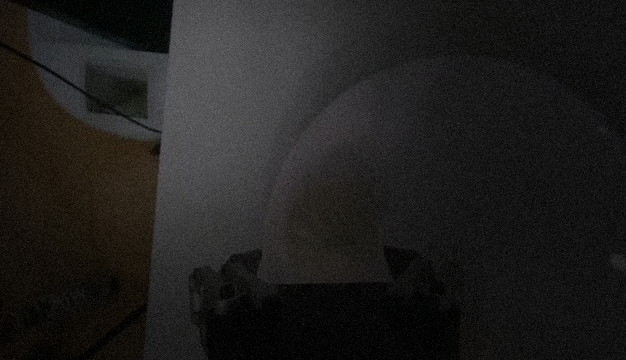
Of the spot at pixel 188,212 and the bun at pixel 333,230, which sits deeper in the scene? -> The spot at pixel 188,212 is further.
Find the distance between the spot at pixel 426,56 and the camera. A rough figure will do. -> 0.29 meters or so.
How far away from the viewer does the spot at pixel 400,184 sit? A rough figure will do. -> 0.29 meters.
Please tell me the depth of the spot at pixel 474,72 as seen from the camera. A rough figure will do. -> The camera is 0.26 meters from the spot at pixel 474,72.
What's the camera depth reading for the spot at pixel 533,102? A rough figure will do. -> About 0.26 meters.
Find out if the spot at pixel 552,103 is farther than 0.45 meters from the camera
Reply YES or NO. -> NO
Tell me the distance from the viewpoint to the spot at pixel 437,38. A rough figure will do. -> The camera is 0.28 meters from the spot at pixel 437,38.
